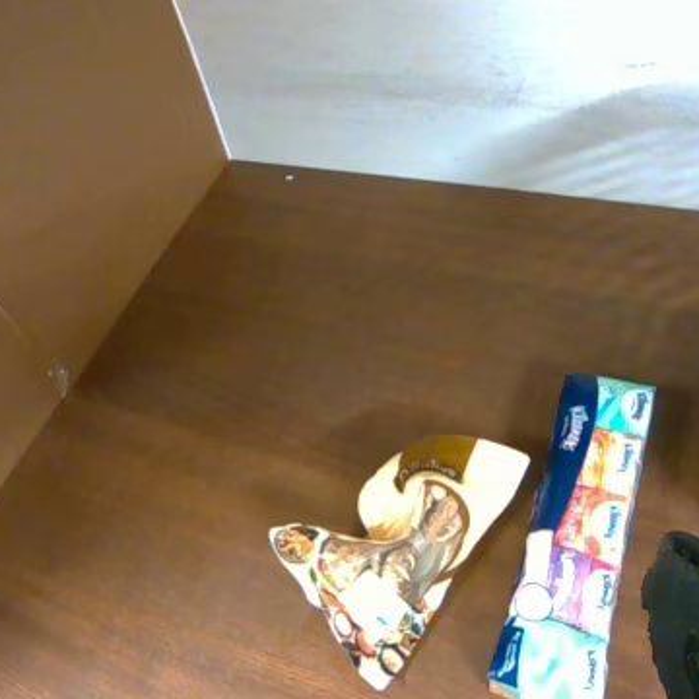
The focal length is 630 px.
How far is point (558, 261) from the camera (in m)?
0.702
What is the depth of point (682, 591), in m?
0.087
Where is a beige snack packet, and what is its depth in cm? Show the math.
Position in the image: (435, 496)
Edge pixels: (323, 612), (523, 471)
Size in pixels = sqrt((523 - 323)^2 + (612 - 471)^2) = 245 px
Real size: about 19.6 cm
Distance from the camera = focal length * real size / size in pixels = 630 * 19.6 / 245 = 50.4 cm
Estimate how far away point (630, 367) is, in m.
0.607
